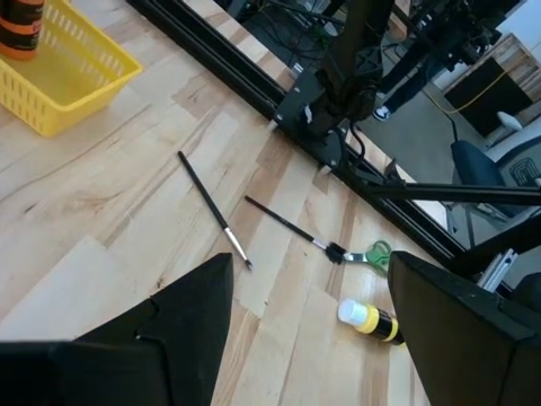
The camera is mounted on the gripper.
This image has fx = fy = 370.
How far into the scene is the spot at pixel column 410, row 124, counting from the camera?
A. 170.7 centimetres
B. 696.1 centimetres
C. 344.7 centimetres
C

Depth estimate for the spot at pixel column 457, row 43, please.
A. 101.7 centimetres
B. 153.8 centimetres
B

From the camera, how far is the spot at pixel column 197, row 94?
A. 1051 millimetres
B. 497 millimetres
B

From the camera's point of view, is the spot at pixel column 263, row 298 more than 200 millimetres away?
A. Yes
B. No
A

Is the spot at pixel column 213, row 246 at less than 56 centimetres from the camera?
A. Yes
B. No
A

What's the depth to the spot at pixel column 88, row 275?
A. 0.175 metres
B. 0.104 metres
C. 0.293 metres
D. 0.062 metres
C

